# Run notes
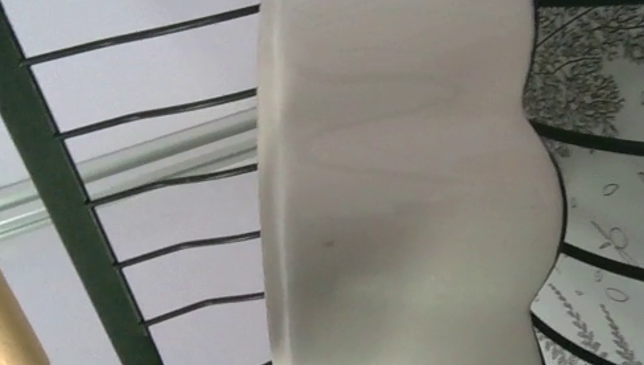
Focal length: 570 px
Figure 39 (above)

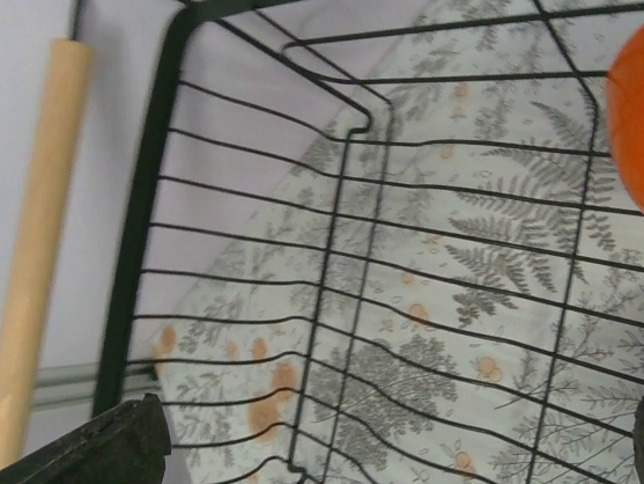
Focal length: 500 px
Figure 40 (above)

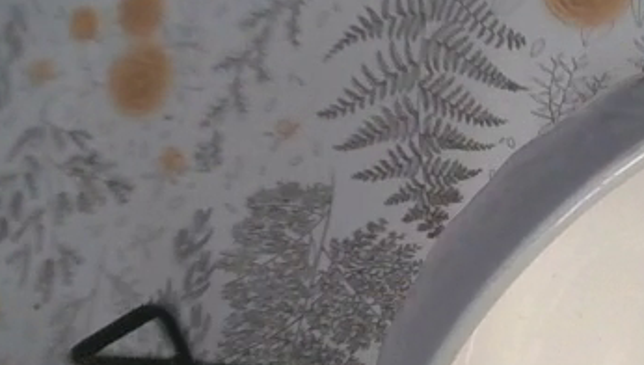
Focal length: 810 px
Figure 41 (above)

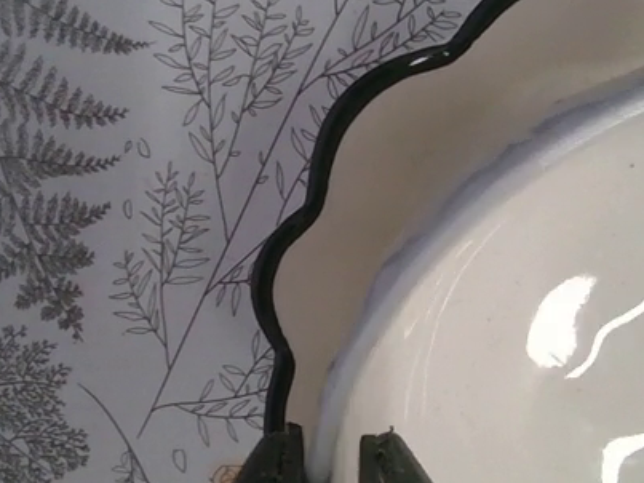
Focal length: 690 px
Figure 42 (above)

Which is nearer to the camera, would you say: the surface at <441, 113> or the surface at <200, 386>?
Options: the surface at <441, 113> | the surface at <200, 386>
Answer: the surface at <441, 113>
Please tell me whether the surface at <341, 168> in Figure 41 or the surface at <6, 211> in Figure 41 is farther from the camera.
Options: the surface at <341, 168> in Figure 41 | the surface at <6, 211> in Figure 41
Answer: the surface at <6, 211> in Figure 41
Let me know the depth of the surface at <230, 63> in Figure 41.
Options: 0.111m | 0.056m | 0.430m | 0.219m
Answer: 0.430m
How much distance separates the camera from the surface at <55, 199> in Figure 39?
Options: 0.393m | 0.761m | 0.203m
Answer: 0.203m
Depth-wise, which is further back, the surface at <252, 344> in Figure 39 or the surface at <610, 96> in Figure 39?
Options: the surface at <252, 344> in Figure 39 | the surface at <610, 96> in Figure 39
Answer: the surface at <252, 344> in Figure 39
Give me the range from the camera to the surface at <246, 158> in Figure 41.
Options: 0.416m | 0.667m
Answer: 0.416m
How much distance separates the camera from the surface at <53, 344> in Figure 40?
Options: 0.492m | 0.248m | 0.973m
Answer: 0.492m
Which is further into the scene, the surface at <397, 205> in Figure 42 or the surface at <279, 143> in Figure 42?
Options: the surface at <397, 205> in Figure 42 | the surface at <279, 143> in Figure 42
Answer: the surface at <279, 143> in Figure 42
